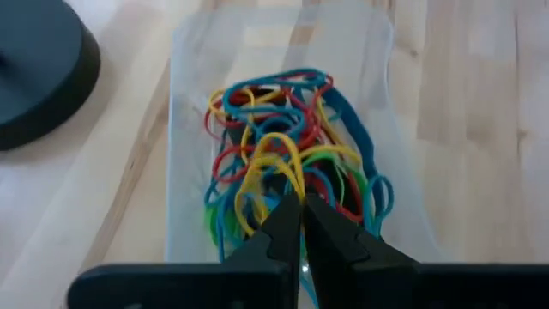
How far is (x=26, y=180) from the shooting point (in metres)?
0.210

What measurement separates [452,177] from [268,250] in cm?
21.8

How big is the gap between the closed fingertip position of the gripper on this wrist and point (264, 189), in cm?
5.8

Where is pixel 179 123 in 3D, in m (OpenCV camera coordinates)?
(-0.082, -0.029, 0.234)

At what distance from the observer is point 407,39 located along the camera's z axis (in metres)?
0.279

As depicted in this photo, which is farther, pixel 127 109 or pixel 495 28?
pixel 495 28

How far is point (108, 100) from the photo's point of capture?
23.8 centimetres

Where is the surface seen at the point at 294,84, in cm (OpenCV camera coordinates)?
(1.3, -5.5, 21.0)

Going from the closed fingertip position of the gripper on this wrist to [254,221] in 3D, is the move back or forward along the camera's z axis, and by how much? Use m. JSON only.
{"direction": "forward", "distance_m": 0.052}

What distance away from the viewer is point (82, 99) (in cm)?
23.4

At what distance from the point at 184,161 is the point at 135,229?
0.061 m

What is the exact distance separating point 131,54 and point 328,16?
7.75 inches

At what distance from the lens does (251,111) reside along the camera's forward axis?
0.192 m

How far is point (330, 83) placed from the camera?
213 mm

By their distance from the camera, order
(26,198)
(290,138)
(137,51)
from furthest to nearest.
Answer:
(137,51), (26,198), (290,138)

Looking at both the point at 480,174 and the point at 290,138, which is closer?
the point at 290,138

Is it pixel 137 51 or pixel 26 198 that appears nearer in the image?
pixel 26 198

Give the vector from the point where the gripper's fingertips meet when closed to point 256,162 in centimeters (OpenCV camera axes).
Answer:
(-2.2, -1.6, 5.3)

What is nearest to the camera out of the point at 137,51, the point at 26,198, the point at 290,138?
the point at 290,138

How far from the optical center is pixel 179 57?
259 mm

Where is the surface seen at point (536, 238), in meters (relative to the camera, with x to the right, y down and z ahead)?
(0.197, 0.062, 0.209)

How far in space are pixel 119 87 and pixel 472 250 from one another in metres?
0.315

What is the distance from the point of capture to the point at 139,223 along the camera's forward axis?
202 millimetres

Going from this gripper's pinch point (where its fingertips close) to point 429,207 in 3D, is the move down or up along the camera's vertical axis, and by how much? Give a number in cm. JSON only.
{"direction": "down", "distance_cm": 2.0}

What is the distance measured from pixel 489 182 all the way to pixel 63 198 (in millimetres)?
334

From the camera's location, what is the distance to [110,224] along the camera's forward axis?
0.201 metres

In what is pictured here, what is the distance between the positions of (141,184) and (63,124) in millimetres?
90
